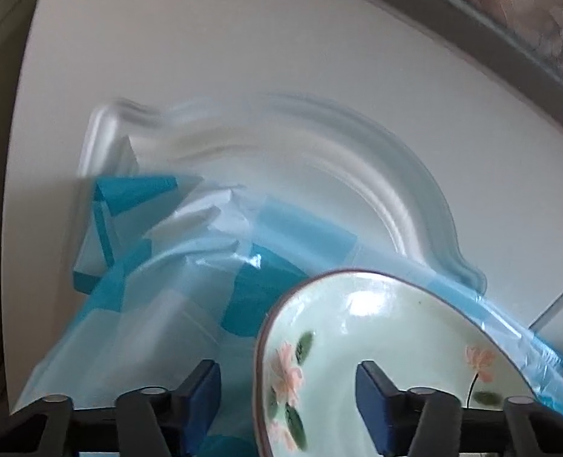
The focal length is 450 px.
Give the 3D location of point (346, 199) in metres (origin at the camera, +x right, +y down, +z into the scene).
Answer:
(0.038, -0.018, 0.266)

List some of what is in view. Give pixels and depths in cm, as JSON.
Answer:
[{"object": "plate", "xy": [400, 338], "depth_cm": 20.4}]

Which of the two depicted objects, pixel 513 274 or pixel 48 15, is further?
pixel 513 274

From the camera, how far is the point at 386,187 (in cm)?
26.4

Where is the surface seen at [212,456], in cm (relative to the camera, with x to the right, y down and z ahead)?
(-2.5, 7.7, 13.8)

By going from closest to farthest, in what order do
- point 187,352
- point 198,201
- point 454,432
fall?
point 454,432
point 187,352
point 198,201

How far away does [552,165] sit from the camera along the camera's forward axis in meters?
0.236

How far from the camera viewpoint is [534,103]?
21.8 cm

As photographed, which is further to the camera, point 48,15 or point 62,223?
point 62,223

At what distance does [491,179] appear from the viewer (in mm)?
253

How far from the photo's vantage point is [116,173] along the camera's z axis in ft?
0.811

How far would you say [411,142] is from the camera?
24.6cm

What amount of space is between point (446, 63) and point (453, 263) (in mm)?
136

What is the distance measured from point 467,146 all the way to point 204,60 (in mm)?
154

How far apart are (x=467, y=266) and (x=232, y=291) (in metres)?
0.171

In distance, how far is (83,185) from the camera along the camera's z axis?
251 mm

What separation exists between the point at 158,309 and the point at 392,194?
0.512ft

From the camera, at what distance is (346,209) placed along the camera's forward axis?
26.9 cm
